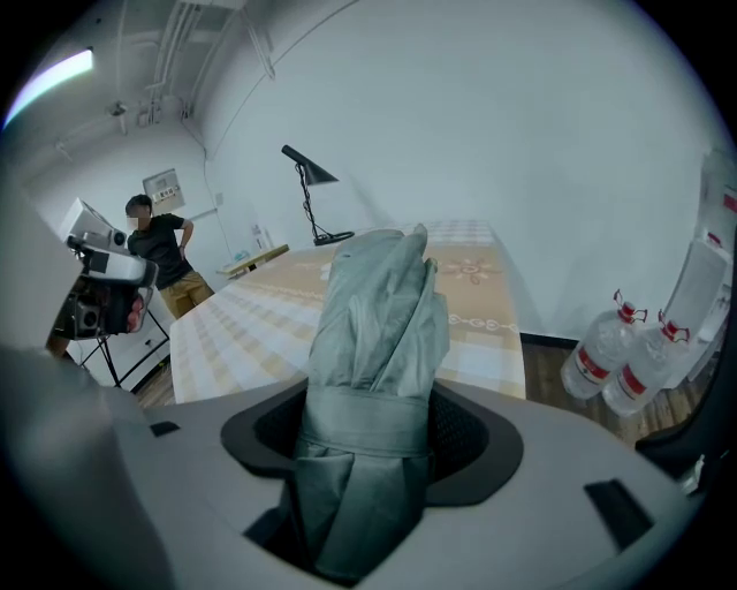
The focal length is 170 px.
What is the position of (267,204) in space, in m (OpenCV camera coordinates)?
(-0.934, -0.855, 1.435)

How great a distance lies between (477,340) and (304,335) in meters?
0.254

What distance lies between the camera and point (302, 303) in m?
0.373

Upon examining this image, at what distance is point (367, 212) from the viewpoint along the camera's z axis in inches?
38.98

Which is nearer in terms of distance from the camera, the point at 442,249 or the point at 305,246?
the point at 442,249

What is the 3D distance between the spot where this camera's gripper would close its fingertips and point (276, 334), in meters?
0.245

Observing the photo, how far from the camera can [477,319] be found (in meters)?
0.212

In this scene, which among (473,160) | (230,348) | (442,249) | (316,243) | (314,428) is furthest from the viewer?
(316,243)

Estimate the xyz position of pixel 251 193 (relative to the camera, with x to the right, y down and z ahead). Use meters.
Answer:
(-1.184, -1.050, 1.474)

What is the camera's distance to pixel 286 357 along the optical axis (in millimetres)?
239

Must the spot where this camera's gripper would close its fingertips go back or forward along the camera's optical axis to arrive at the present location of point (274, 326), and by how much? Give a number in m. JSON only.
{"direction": "forward", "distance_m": 0.214}

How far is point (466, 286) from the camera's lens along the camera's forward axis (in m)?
0.281

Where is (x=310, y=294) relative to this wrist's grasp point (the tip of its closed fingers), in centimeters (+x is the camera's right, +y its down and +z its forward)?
(-12.3, -5.0, 29.7)

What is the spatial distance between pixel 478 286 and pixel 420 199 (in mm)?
702

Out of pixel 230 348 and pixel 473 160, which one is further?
pixel 473 160

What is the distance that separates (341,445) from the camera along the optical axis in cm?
6.7

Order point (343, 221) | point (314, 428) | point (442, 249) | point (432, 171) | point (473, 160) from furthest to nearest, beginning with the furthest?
point (343, 221) > point (432, 171) > point (473, 160) > point (442, 249) > point (314, 428)

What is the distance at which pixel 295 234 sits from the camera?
4.747 feet

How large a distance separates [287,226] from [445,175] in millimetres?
1333

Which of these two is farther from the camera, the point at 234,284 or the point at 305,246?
the point at 305,246

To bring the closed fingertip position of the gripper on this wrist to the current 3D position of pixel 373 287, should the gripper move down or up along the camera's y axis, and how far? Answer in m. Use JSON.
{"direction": "up", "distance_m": 0.056}

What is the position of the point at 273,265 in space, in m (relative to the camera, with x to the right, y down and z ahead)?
(-0.441, -0.134, 0.776)

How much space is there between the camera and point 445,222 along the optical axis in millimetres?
697

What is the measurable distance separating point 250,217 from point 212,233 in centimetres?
100.8

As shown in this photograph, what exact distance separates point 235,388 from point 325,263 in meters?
0.454

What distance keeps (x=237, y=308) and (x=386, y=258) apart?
1.745 feet

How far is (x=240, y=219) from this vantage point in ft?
6.012
